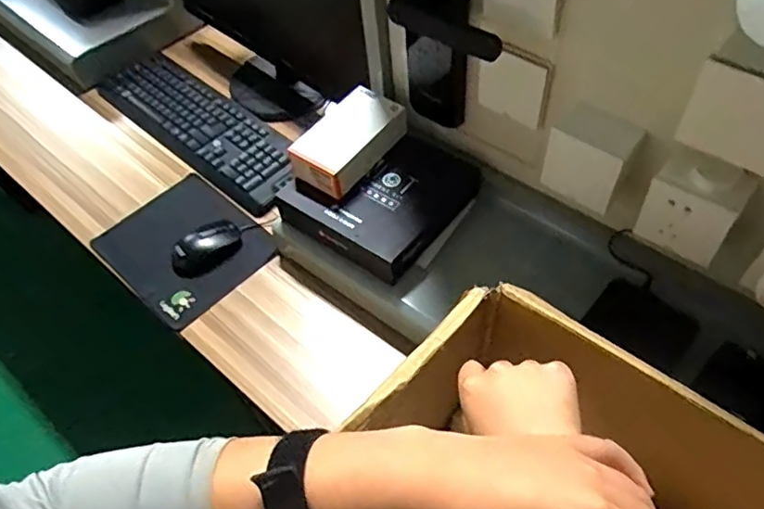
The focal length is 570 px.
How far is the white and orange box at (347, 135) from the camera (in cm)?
77.6
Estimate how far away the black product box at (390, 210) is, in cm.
79.3
